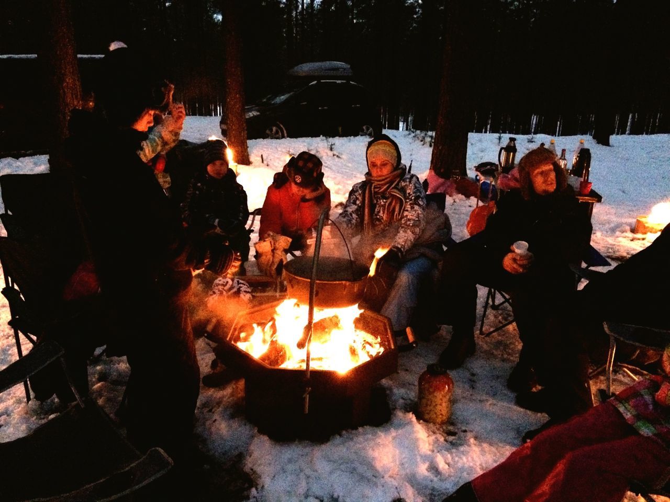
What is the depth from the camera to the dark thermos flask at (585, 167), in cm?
484.8
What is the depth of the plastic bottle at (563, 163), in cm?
483.2
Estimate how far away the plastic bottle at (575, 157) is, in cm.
492.6
